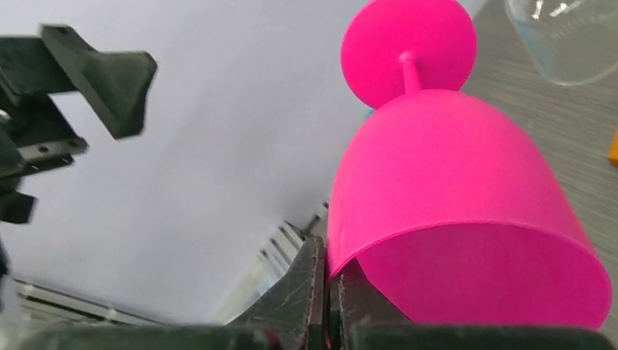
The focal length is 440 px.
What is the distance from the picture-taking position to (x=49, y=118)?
0.321 meters

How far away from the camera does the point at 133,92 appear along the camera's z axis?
0.991ft

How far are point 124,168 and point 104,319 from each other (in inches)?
10.32

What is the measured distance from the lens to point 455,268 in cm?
15.5

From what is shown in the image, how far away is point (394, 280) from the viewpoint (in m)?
0.155

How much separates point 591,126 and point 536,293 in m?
0.487

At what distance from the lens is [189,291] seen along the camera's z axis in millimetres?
836

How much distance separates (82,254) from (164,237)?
128 mm

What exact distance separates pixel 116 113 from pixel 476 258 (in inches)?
10.15

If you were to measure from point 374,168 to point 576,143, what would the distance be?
0.511 metres

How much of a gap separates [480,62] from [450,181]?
683mm

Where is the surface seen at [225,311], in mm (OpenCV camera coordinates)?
(-166, 272, 868)

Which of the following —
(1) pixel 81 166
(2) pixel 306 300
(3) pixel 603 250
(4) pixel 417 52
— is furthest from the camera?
(1) pixel 81 166

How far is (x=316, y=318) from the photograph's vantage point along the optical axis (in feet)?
0.271

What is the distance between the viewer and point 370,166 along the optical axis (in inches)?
5.09

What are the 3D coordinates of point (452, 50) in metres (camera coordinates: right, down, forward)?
(0.078, -0.067, 0.236)

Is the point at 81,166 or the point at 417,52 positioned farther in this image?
the point at 81,166

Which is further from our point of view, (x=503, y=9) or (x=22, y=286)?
(x=503, y=9)

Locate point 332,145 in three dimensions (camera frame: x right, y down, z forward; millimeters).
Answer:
(47, -57, 859)

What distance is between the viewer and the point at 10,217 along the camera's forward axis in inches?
14.31

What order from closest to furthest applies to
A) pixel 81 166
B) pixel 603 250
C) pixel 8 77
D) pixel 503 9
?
pixel 8 77 < pixel 603 250 < pixel 81 166 < pixel 503 9

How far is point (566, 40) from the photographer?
0.282m
